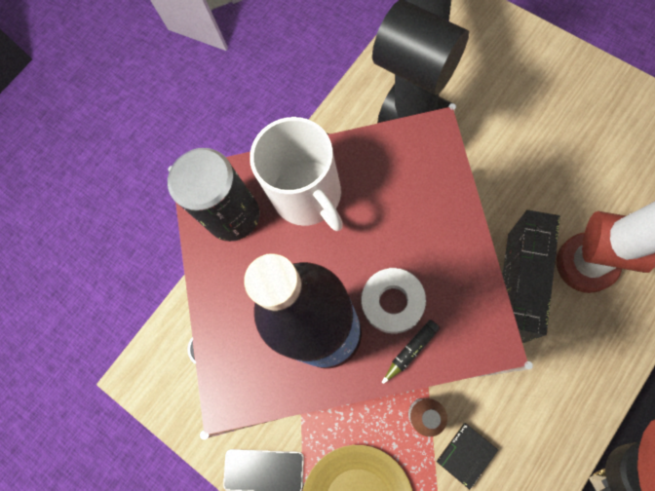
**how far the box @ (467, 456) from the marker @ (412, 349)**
approximately 53.3 centimetres

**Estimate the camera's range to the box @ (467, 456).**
approximately 98.0 centimetres

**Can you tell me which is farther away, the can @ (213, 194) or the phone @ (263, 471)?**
the phone

